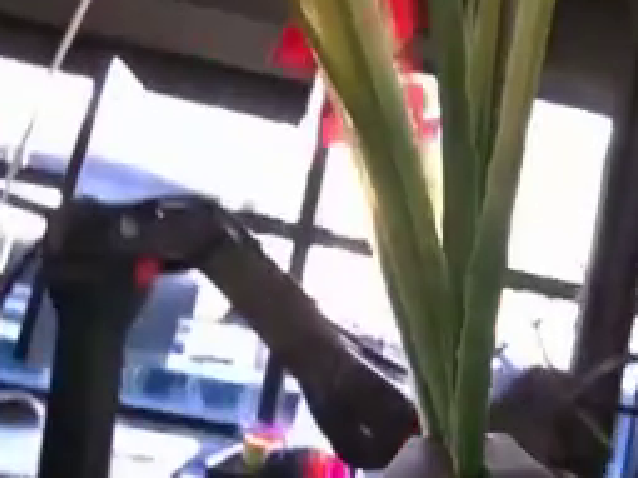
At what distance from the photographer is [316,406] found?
493 mm

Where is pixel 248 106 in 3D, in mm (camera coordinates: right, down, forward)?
(-249, -477, 3071)

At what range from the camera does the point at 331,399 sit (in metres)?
0.492

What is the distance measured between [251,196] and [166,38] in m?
0.621

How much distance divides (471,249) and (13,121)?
123.43 inches

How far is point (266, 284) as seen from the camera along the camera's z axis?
21.25 inches

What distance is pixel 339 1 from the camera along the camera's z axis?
109 mm

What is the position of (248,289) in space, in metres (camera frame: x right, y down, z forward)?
(-0.045, 0.034, 0.542)

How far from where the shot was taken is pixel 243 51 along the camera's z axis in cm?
299.1

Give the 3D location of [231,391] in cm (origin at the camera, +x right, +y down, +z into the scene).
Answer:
(-29.8, 52.9, 278.7)

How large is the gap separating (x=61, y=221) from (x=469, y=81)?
1.719 feet

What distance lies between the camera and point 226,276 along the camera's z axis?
21.73 inches

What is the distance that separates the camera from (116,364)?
58.6 cm

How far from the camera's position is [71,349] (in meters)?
0.579

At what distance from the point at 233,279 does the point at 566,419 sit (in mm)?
236

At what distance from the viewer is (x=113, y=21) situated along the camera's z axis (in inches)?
118.39

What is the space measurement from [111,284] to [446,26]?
50.3 cm
